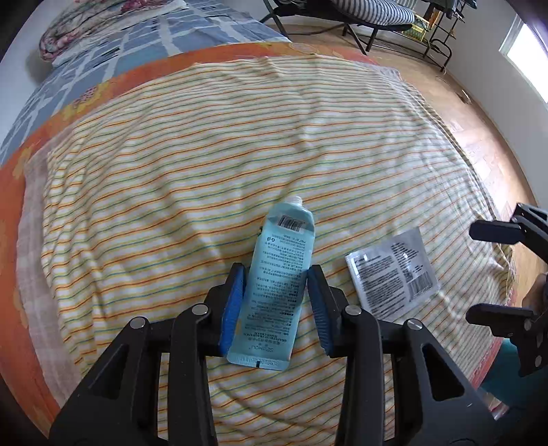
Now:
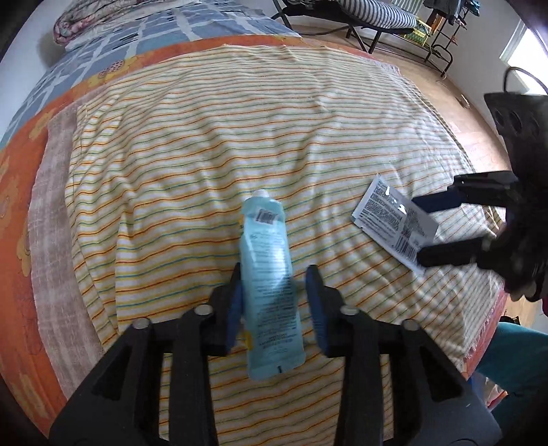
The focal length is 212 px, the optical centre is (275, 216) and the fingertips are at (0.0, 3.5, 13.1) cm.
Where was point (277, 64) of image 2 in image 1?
[256, 83]
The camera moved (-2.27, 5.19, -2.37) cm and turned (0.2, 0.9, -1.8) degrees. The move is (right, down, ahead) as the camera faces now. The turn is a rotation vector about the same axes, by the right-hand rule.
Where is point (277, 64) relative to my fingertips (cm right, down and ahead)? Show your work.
Same point in image 1: (256, 83)
Lens distortion: too large to triangulate
Depth by eye ≈ 22.2 cm
Right of the camera ≈ 0.3 cm
Down from the camera ≈ -19.6 cm
Offset = (right, down, depth) − fingertips = (0.3, -19.6, 22.2) − (0.0, 3.5, 13.1) = (0.3, -23.1, 9.1) cm
Between the fingers? no
